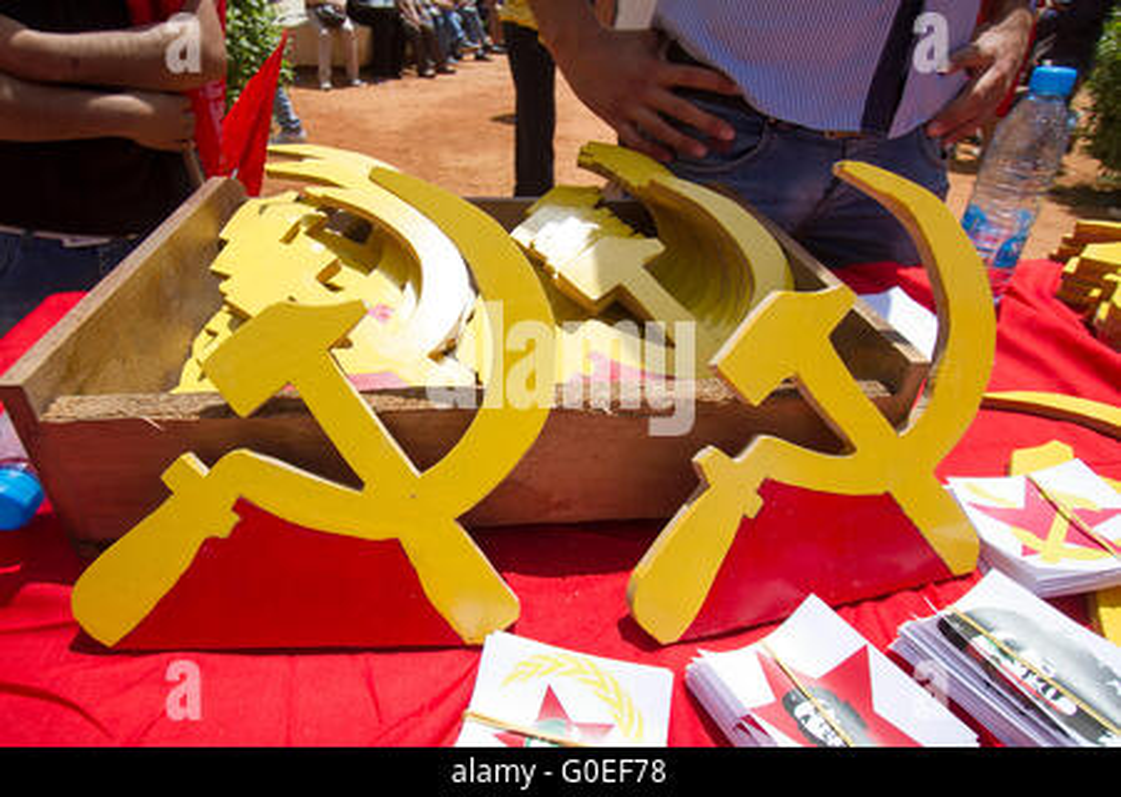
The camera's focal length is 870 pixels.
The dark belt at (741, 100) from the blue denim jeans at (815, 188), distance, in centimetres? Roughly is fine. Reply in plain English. ~17 cm
